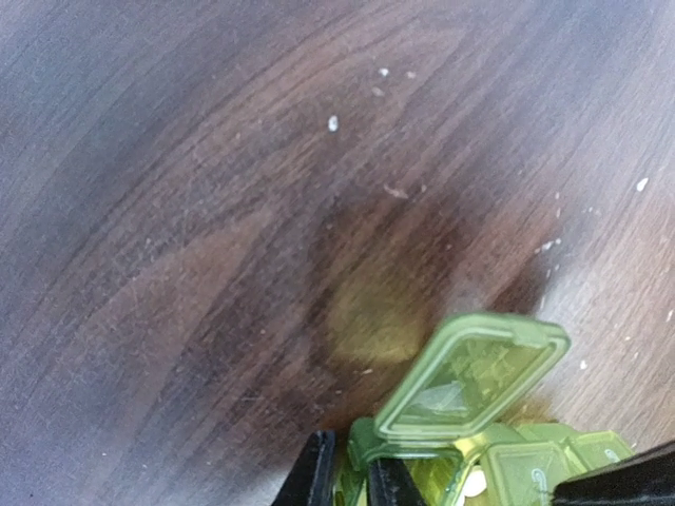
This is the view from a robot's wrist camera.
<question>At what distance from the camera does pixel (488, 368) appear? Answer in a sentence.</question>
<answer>In camera coordinates, pixel (488, 368) has a depth of 7.6 centimetres.</answer>
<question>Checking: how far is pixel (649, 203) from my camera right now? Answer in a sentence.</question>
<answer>The depth of pixel (649, 203) is 10.9 centimetres.</answer>
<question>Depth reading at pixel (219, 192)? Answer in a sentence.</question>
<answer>From where the picture was taken, pixel (219, 192) is about 8.5 centimetres away.</answer>
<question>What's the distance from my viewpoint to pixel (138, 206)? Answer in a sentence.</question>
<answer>As far as I can tell, pixel (138, 206) is 8.2 centimetres from the camera.</answer>
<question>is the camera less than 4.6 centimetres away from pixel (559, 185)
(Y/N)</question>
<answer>N</answer>
